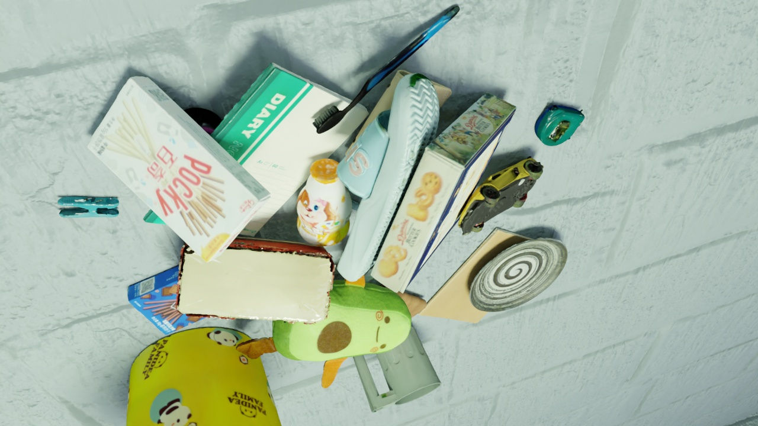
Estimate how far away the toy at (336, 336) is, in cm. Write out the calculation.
Edge pixels: (237, 349), (412, 315)
Physical size ≈ 24.3 cm
Size in pixels = √((412 - 237)² + (349 - 315)²) = 178 px
Focal length ≈ 540 px
Depth = focal length · physical size / size in pixels = 540 · 24.3 / 178 = 73.7 cm
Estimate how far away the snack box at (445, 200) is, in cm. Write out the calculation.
Edge pixels: (491, 94), (389, 288)
Physical size ≈ 24.7 cm
Size in pixels = √((491 - 389)² + (288 - 94)²) = 219 px
Depth = focal length · physical size / size in pixels = 540 · 24.7 / 219 = 60.9 cm
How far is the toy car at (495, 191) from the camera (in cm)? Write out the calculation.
Edge pixels: (459, 218), (543, 169)
Physical size ≈ 12.5 cm
Size in pixels = √((543 - 459)² + (218 - 169)²) = 97 px
Depth = focal length · physical size / size in pixels = 540 · 12.5 / 97 = 69.6 cm
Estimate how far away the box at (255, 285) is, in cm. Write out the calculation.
Edge pixels: (179, 274), (332, 285)
Physical size ≈ 17.5 cm
Size in pixels = √((332 - 179)² + (285 - 274)²) = 153 px
Depth = focal length · physical size / size in pixels = 540 · 17.5 / 153 = 61.8 cm
